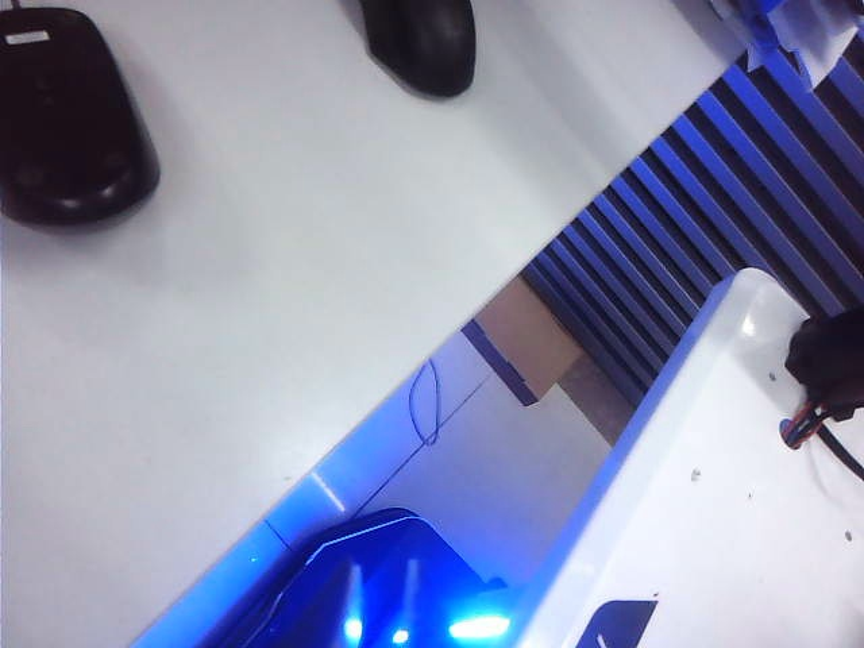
In image space from the wrist cam, does the gripper go up or down toward the black mouse at column 424, row 39?
Answer: up
Is the black mouse at column 424, row 39 still farther away than 0.16 m along the line the tool tip is pointing? Answer yes or no.
Answer: yes
